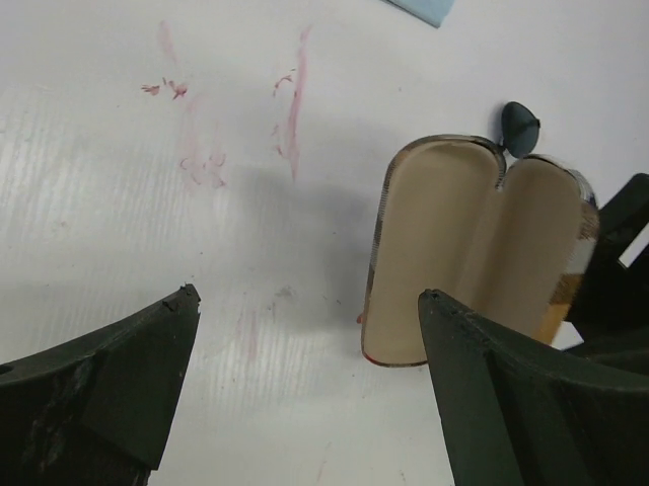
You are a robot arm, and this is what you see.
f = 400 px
- Which would the camera see as farther away: the surface at <0, 210> or the surface at <556, 139>?
- The surface at <556, 139>
- From where this photo was taken, how far away is the surface at <624, 190> in m? A rough figure will do.
- 0.22 metres
- How far are the surface at <556, 139> and the surface at <212, 195> from each other in m? A rough figure will do.
- 0.42 metres
- What's the straight distance from the surface at <299, 372> over to the surface at <624, 190> in m? A rough figure will do.
- 0.24 metres
- Which is farther away in this picture, the surface at <551, 166> or the surface at <299, 372>?
- The surface at <299, 372>
- Can you tell how far the surface at <212, 195> is from the camera in m? A rough figure will do.
- 0.25 metres
- Tell me how far it is between the surface at <551, 166> and the surface at <93, 77>. I need it in m. A rough figure will do.
- 0.24 metres
- I need to know if the surface at <93, 77> is closer than 0.1 metres to the camera. Answer yes or no.
- No
